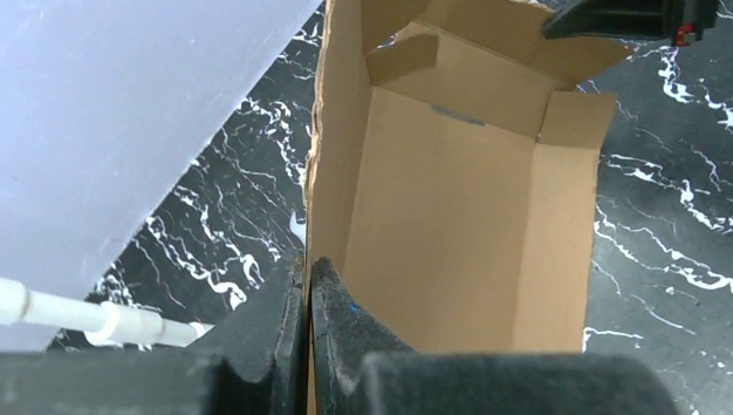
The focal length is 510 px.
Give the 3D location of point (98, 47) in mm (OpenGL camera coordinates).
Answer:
(-292, 175, -522)

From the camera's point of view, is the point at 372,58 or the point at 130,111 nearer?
the point at 372,58

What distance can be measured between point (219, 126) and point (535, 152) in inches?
16.90

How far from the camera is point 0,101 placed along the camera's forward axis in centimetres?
47.6

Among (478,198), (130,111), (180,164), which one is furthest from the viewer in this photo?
(180,164)

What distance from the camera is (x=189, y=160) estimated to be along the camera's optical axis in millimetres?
700

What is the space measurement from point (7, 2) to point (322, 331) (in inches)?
20.51

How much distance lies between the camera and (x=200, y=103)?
2.171ft

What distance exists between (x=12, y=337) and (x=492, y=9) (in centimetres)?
70.4

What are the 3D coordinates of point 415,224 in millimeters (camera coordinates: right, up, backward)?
(39, -14, -425)

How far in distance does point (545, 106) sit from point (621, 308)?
0.635ft

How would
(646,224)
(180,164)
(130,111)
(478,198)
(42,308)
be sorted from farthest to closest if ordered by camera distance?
(180,164) → (130,111) → (646,224) → (478,198) → (42,308)

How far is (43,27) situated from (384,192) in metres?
0.378

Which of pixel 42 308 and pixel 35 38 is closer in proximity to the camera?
pixel 42 308

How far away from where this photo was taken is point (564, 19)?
1.245 feet

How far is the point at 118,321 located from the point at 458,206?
0.323m

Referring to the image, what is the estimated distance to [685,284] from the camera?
0.467m

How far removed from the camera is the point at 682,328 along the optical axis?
457 millimetres

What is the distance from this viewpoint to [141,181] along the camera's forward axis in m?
0.657

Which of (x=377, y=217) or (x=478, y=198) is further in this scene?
(x=478, y=198)

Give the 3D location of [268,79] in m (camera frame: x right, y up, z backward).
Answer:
(-0.138, 0.180, -0.698)

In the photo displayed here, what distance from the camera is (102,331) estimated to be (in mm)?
437

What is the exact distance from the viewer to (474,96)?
45.1 centimetres
